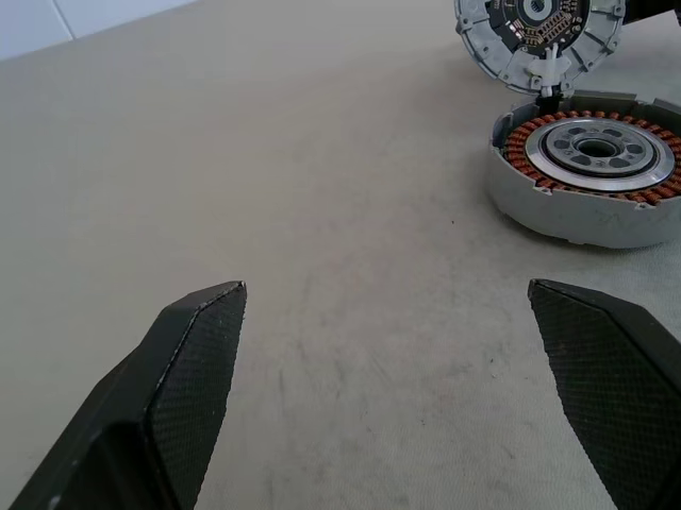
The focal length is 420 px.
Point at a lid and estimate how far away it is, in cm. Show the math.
Location: (535, 45)
Edge pixels: (468, 48), (615, 48)
Span in pixels = 615 - 468 = 147 px
True span ≈ 7.7 cm
Distance from the camera = focal length · true span / span in pixels = 420 · 7.7 / 147 = 22.0 cm
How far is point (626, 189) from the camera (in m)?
0.17
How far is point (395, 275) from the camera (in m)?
0.18
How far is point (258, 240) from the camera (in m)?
0.21
